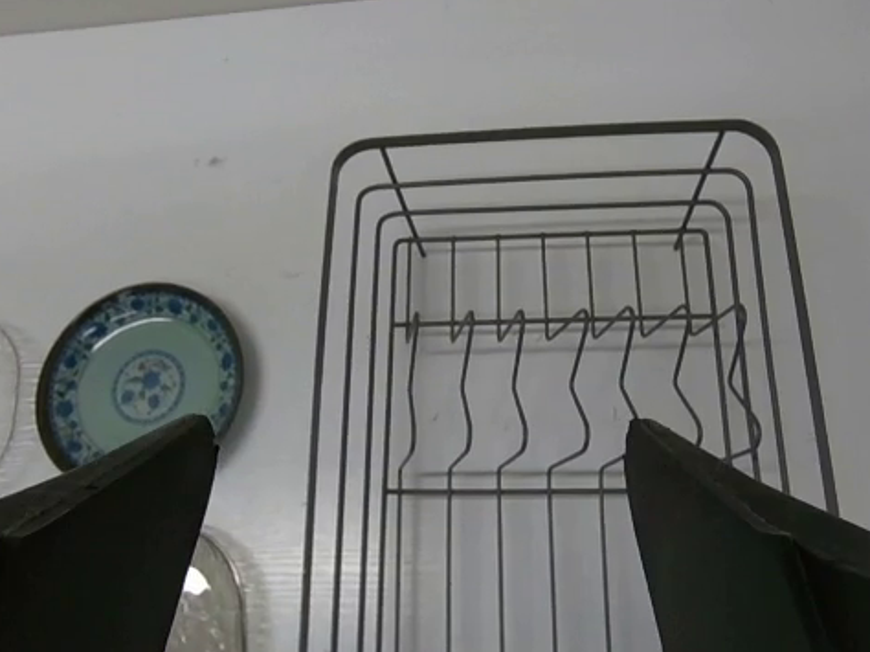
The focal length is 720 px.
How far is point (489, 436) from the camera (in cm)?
46.5
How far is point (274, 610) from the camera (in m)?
0.448
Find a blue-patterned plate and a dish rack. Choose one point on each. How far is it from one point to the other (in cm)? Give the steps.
Blue-patterned plate: pixel (147, 357), depth ≈ 50.8 cm
Dish rack: pixel (535, 291), depth ≈ 49.4 cm
Difference across the image ≈ 27.6 cm
Depth difference = 50.8 - 49.4 = 1.4 cm
Distance = √(difference across the image² + depth difference²) = √(27.6² + 1.4²) = 27.6 cm
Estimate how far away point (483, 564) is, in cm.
44.1
